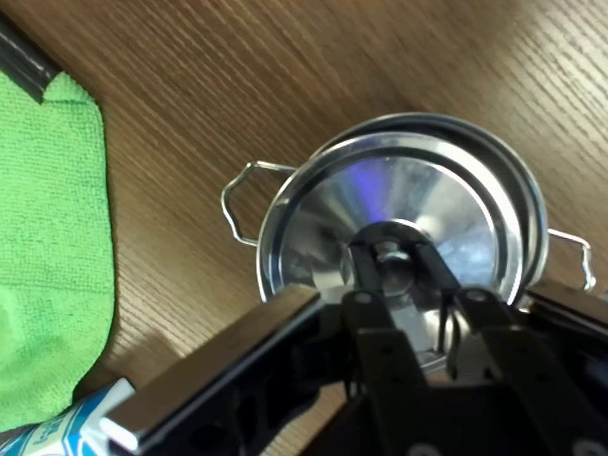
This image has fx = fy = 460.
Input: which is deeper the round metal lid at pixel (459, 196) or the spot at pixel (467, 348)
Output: round metal lid at pixel (459, 196)
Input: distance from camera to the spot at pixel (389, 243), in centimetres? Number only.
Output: 16.7
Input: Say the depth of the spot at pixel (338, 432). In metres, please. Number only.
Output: 0.088
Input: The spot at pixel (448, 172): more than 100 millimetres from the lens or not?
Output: yes
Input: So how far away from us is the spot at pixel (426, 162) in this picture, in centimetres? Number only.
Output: 17.0
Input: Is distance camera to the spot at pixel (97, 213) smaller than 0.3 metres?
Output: yes
